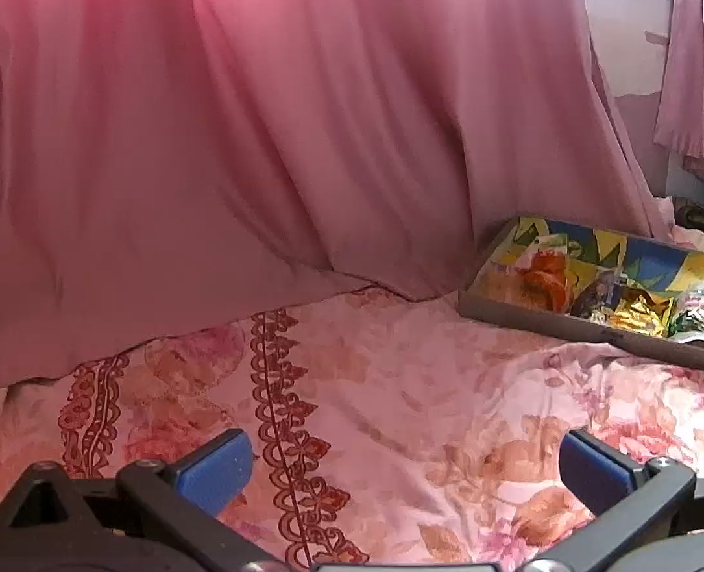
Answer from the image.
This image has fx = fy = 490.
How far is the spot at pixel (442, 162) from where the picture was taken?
Approx. 667 mm.
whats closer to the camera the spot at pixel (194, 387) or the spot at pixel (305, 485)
The spot at pixel (305, 485).
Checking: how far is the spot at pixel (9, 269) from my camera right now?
Approx. 462 mm.
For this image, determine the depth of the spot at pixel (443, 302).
Approx. 593 mm.
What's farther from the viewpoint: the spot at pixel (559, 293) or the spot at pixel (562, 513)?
The spot at pixel (559, 293).
